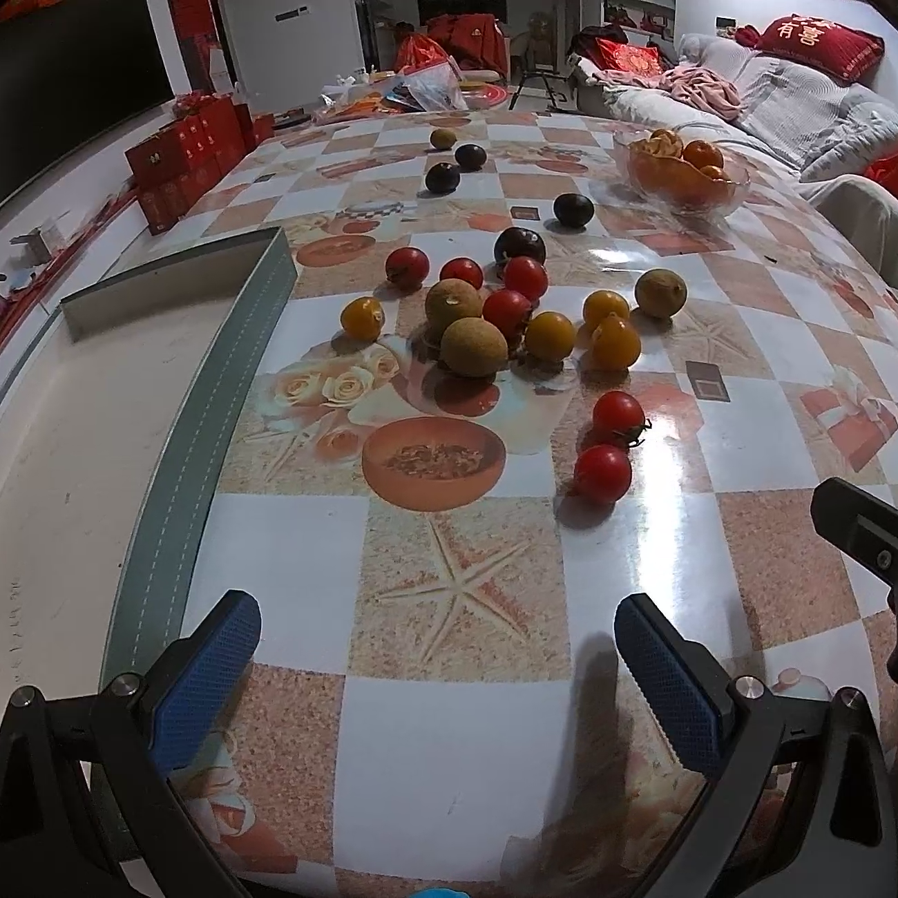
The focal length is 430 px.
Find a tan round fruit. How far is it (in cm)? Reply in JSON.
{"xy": [474, 350], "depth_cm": 15.8}
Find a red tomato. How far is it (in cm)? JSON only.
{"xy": [602, 472], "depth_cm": 13.0}
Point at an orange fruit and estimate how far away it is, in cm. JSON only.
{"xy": [363, 319], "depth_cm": 17.8}
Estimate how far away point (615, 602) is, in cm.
12.1
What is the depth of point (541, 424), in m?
0.159
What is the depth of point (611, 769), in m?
0.092
